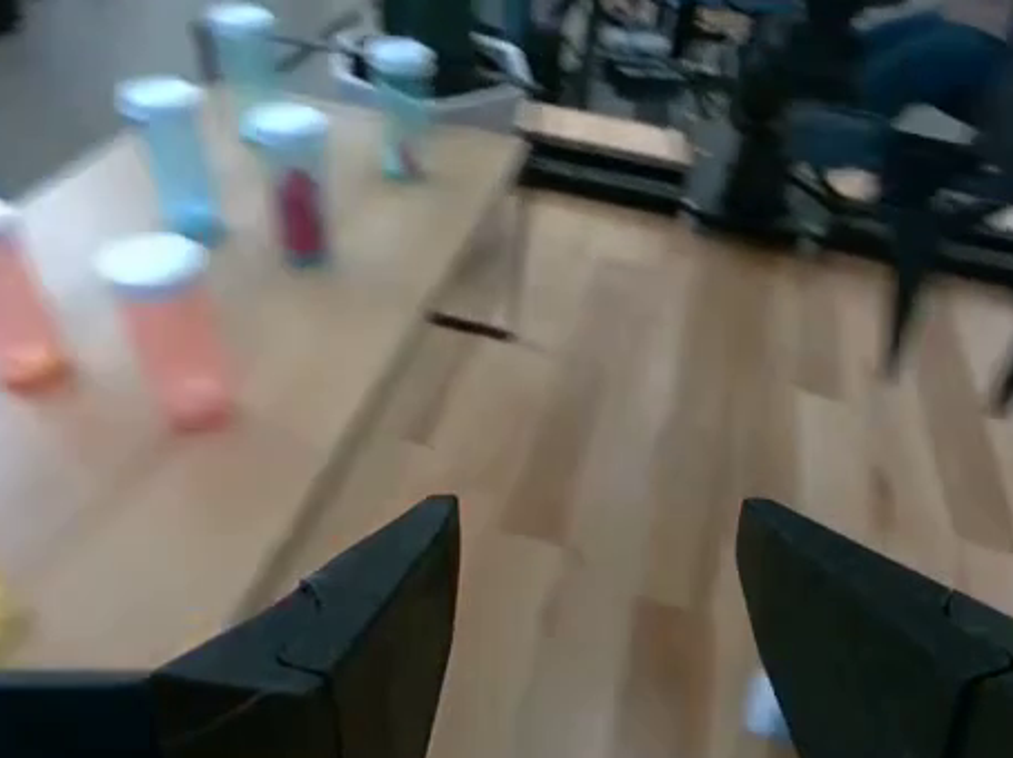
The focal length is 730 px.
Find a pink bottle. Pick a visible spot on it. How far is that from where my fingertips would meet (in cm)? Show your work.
Where the fingertips would meet: pixel (614, 533), depth ≈ 11.0 cm
Pink bottle: pixel (148, 264), depth ≈ 20.0 cm
Ahead = object depth - fingertip depth = 20.0 - 11.0 = 9.0 cm
Right of the fingertips ≈ -12.1 cm
Down from the fingertips ≈ -5.9 cm
Total distance = sqrt(ahead^2 + right^2 + down^2) = sqrt(9.0^2 + (-12.1)^2 + (-5.9)^2) = 16.2 cm
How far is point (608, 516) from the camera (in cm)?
41.0
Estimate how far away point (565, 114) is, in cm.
76.4
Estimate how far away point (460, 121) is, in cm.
46.4
